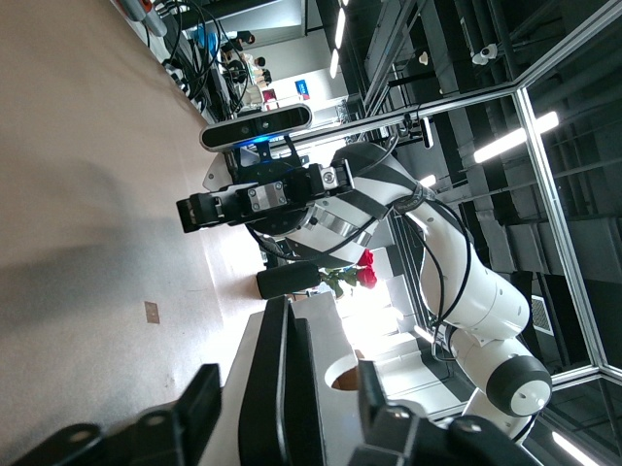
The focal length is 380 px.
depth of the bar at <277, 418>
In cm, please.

14.6 centimeters

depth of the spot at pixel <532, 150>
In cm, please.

145.3 centimeters

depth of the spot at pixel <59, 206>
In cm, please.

30.0 centimeters

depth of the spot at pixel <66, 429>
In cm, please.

10.5 centimeters

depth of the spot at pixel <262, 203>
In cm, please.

32.2 centimeters

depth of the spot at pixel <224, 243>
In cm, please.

89.0 centimeters

